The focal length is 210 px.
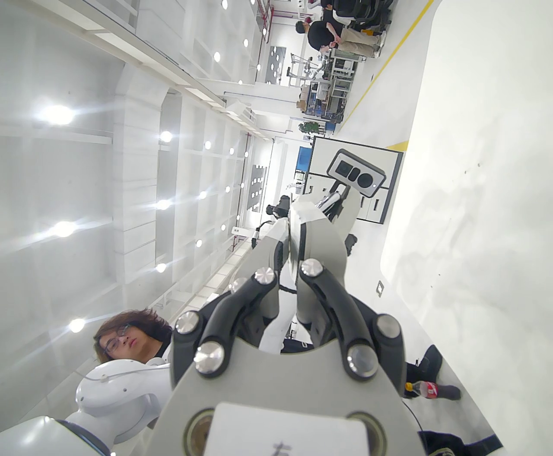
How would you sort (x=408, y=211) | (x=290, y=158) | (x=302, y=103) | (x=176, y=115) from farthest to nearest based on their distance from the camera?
(x=290, y=158), (x=302, y=103), (x=176, y=115), (x=408, y=211)

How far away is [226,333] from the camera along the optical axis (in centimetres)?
6.6

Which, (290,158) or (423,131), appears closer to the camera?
(423,131)

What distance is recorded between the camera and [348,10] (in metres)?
2.720

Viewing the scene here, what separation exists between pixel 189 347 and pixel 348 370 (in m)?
0.050

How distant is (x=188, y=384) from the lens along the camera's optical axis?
0.175 feet

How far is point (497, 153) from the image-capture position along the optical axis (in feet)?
0.726

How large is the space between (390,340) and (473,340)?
0.255 m

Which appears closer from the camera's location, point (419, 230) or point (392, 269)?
point (419, 230)

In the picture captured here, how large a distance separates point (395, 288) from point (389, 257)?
0.073m

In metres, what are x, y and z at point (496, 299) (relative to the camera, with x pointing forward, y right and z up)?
(0.196, 0.227, -0.083)

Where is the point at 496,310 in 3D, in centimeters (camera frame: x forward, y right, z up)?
(19.3, 22.5, -9.3)

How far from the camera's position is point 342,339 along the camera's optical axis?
0.209ft

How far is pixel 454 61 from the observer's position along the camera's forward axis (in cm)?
32.0

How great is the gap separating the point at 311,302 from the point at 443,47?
539 millimetres

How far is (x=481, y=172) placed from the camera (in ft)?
0.793

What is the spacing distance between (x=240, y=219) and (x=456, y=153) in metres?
6.066

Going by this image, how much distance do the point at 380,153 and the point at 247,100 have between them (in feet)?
12.748

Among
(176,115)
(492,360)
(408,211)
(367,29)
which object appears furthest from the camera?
(176,115)

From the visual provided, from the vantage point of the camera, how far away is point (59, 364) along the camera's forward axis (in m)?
2.937

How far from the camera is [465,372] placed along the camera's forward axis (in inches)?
8.50

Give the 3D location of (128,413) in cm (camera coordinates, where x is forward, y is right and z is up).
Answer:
(34.6, -27.4, -36.1)
